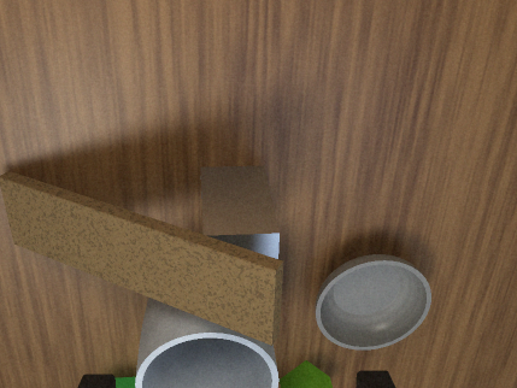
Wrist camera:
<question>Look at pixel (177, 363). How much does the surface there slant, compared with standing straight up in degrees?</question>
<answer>4</answer>
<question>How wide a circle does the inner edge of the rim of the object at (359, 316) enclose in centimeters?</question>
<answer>8.4</answer>
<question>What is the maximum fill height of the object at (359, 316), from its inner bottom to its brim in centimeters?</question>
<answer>2.3</answer>
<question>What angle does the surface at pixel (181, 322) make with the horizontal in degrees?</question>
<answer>90</answer>
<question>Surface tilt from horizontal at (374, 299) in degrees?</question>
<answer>0</answer>
